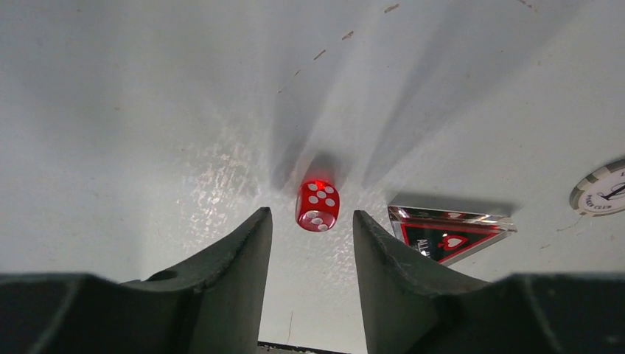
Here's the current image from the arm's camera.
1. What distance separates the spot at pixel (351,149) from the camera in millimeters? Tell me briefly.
It's about 137mm away.
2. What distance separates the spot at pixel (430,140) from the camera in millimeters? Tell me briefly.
It's about 135mm away.
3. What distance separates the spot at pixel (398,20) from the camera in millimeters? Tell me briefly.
It's about 100mm away.
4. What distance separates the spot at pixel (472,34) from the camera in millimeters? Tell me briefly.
It's about 104mm away.
